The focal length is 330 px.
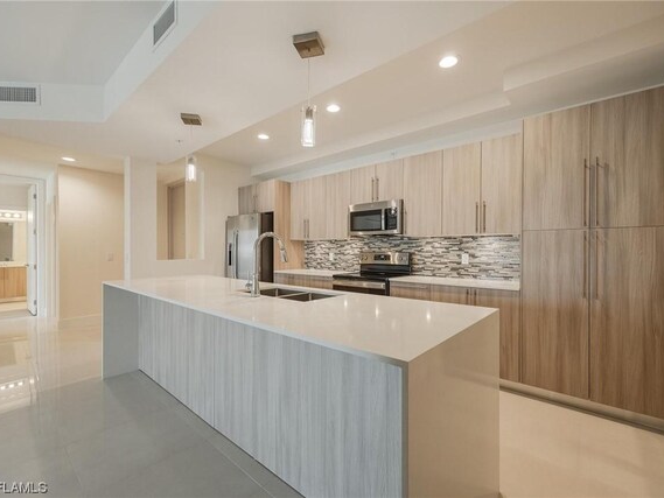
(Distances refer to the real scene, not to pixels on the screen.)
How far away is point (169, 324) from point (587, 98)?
12.9ft

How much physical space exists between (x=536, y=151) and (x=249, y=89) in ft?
7.46

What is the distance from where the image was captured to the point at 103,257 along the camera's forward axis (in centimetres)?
556

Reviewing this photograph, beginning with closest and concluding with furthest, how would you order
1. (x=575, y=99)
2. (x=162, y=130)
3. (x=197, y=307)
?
1. (x=197, y=307)
2. (x=575, y=99)
3. (x=162, y=130)

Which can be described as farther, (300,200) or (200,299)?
(300,200)

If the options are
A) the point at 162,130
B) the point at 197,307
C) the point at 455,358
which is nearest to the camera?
the point at 455,358

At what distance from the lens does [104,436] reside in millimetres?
2089

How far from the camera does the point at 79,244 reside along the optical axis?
533 centimetres

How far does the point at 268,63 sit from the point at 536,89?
6.79 ft

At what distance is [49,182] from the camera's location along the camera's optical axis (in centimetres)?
596

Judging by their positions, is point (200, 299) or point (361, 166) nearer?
point (200, 299)

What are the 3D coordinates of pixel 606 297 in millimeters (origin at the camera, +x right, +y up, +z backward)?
(1944, -346, -2241)

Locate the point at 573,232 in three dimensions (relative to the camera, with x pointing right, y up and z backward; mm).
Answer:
(1809, 123, -2374)

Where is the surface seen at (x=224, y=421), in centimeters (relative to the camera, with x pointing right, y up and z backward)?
(-68, -110, -211)

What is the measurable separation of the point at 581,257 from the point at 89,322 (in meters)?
6.54

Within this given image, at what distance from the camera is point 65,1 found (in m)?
2.00

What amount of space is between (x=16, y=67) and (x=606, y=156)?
4583mm

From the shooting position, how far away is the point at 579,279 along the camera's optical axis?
2.36 meters

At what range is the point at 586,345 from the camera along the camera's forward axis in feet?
7.61

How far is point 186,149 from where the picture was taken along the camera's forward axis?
13.0 ft

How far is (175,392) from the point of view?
2.65m

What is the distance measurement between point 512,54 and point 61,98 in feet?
12.7
